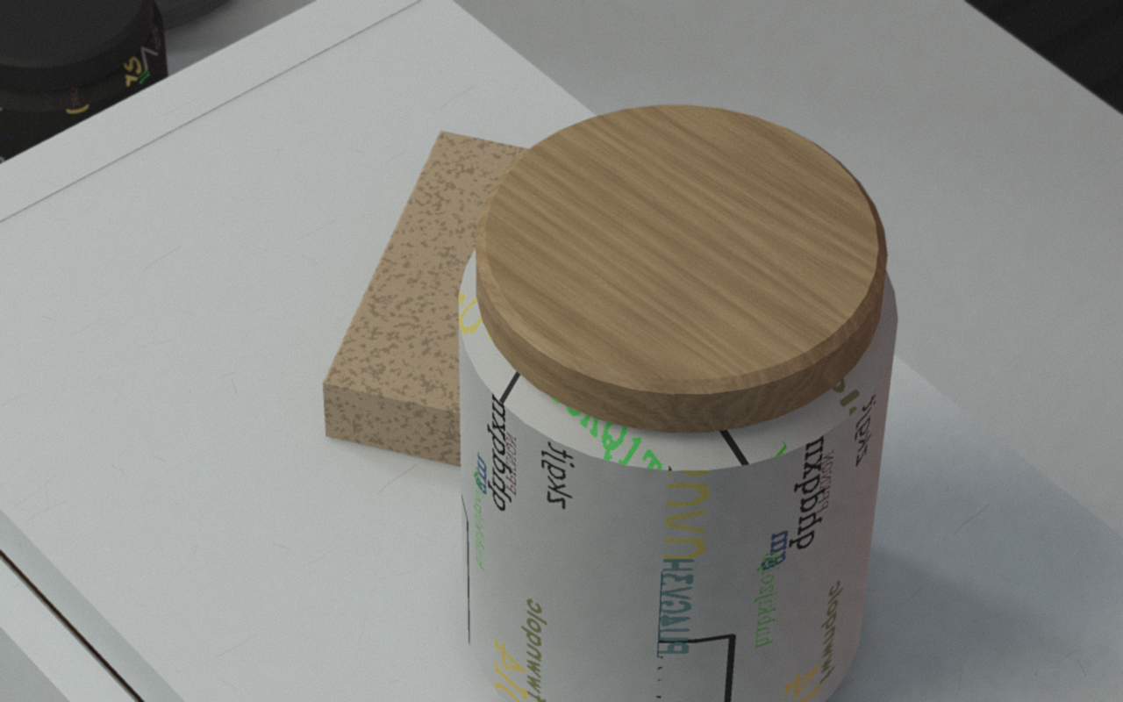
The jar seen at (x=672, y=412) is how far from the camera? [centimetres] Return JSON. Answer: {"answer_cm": 64.9}
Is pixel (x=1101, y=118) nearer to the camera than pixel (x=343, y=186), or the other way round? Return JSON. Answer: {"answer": "pixel (x=343, y=186)"}
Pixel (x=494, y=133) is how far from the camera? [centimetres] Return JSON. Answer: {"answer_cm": 87.0}
